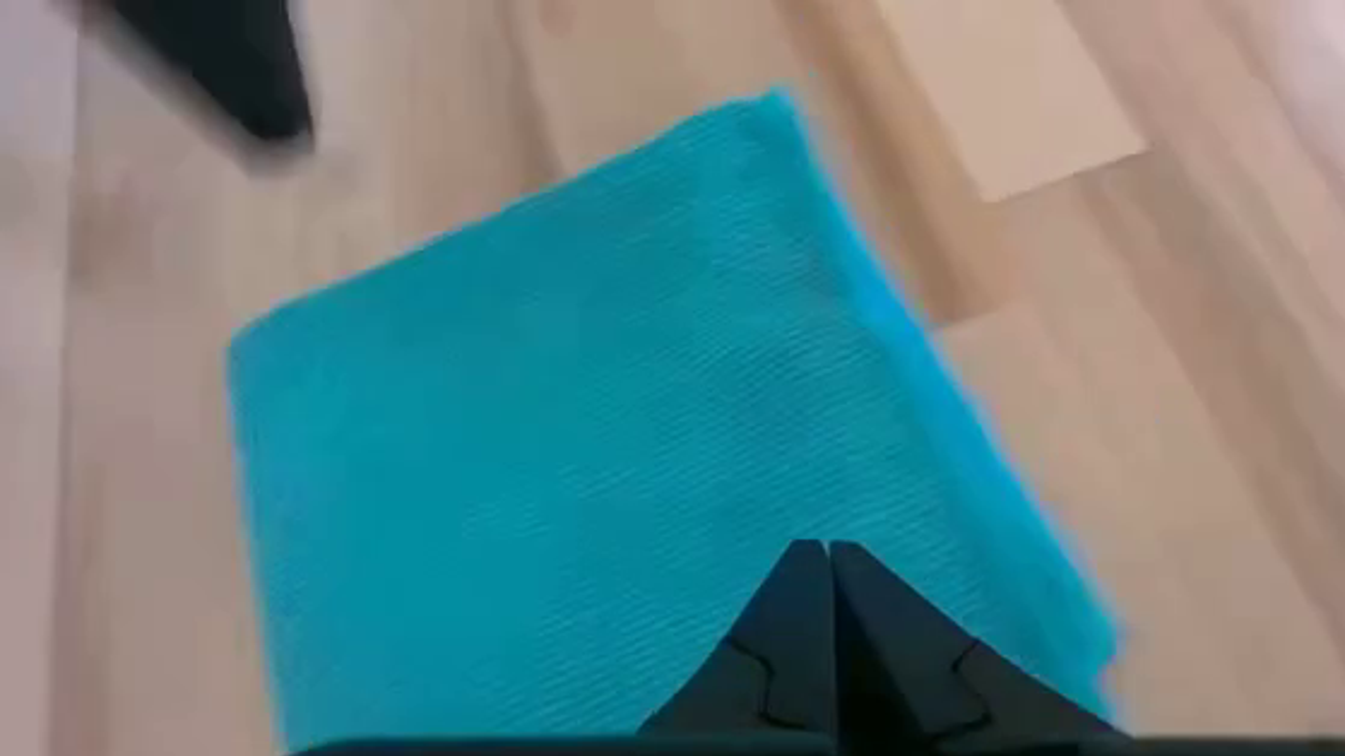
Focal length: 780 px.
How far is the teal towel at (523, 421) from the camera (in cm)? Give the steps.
Real size ≈ 16.9 cm
Edges: (238, 435), (963, 400)
Apparent size = √((963 - 238)² + (435 - 400)²) = 726 px
Distance from the camera = focal length × real size / apparent size = 780 × 16.9 / 726 = 18.2 cm
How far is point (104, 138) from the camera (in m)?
0.236
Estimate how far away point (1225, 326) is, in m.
0.165
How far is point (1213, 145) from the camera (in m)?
0.181
